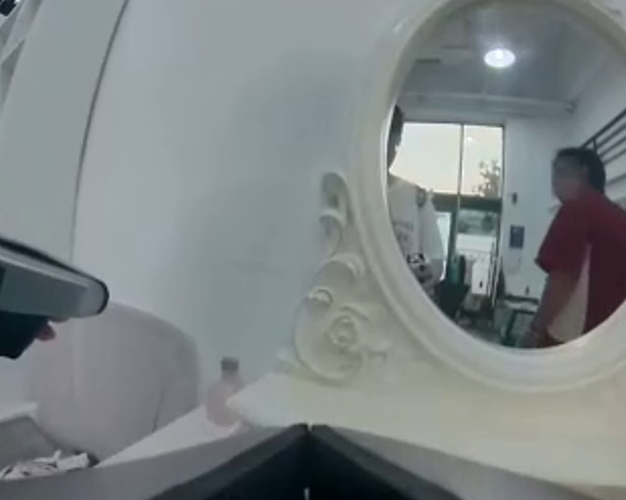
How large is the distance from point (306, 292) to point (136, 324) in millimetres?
415

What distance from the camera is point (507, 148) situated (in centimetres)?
40.6

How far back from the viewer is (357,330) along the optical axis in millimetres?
406

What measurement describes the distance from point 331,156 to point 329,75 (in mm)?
155

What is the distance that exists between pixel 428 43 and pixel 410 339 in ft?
1.504

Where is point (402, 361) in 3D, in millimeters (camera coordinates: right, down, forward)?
(126, 156, 403)

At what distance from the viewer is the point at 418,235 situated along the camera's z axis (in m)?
0.425

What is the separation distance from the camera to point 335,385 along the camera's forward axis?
1.408ft

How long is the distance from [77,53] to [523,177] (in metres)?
1.100

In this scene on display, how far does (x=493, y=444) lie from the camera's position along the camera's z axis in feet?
0.955

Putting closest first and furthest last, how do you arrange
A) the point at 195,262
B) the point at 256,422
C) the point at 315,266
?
the point at 256,422 → the point at 315,266 → the point at 195,262

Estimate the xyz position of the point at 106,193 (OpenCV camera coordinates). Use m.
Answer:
(-0.529, -0.153, 0.697)

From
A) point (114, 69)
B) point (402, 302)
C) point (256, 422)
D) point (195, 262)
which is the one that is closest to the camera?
point (256, 422)

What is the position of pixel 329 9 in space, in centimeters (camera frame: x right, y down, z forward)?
(3.1, -46.6, 51.2)

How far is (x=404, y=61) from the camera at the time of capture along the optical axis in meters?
0.420

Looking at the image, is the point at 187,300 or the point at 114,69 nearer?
the point at 187,300

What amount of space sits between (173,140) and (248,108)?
194 mm

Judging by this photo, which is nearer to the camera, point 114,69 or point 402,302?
point 402,302

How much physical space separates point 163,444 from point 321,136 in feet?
1.781

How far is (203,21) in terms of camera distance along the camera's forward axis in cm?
62.3

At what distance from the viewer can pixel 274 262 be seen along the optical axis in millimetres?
522

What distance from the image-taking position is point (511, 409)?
34.3 cm

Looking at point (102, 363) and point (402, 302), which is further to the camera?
point (102, 363)
